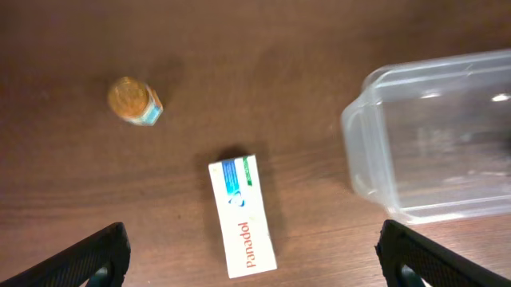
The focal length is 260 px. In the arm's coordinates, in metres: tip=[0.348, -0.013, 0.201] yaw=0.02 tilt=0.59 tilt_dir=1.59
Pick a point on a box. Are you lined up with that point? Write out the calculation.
Box: at (242, 215)
Going straight down, the gripper lands at: (254, 199)
Offset right in the picture ≈ -0.012 m
Offset up in the picture ≈ -0.017 m
Picture right, in the arm's axes = (cos(yaw), sin(yaw)) = (cos(0.02), sin(0.02)) = (1.000, 0.020)
Picture up, in the arm's axes = (-sin(yaw), cos(yaw)) = (-0.020, 1.000)
Move = offset right × picture right + offset up × picture up = -0.012 × (1.000, 0.020) + (-0.017) × (-0.020, 1.000) = (-0.012, -0.017) m
Goal = tip + move = (0.348, -0.013) + (-0.012, -0.017) = (0.336, -0.030) m
Distance to move = √((-0.012)² + (-0.017)²) = 0.021 m
Lined up (within 0.02 m)? 0.021 ≥ 0.02, so no
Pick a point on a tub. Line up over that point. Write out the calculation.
Tub: at (439, 136)
Going straight down, the gripper lands at: (254, 199)
Offset right in the picture ≈ 0.225 m
Offset up in the picture ≈ 0.075 m
Picture right, in the arm's axes = (cos(yaw), sin(yaw)) = (cos(0.02), sin(0.02)) = (1.000, 0.020)
Picture up, in the arm's axes = (-sin(yaw), cos(yaw)) = (-0.020, 1.000)
Move = offset right × picture right + offset up × picture up = 0.225 × (1.000, 0.020) + 0.075 × (-0.020, 1.000) = (0.224, 0.080) m
Goal = tip + move = (0.348, -0.013) + (0.224, 0.080) = (0.572, 0.067) m
Distance to move = √(0.224² + 0.080²) = 0.238 m
Lined up already (within 0.02 m)? 0.238 ≥ 0.02, so no
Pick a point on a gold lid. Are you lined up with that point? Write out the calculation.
Gold lid: at (133, 101)
Going straight down, the gripper lands at: (254, 199)
Offset right in the picture ≈ -0.122 m
Offset up in the picture ≈ 0.096 m
Picture right, in the arm's axes = (cos(yaw), sin(yaw)) = (cos(0.02), sin(0.02)) = (1.000, 0.020)
Picture up, in the arm's axes = (-sin(yaw), cos(yaw)) = (-0.020, 1.000)
Move = offset right × picture right + offset up × picture up = -0.122 × (1.000, 0.020) + 0.096 × (-0.020, 1.000) = (-0.124, 0.094) m
Goal = tip + move = (0.348, -0.013) + (-0.124, 0.094) = (0.224, 0.081) m
Distance to move = √((-0.124)² + 0.094²) = 0.156 m
Lined up (within 0.02 m)? 0.156 ≥ 0.02, so no
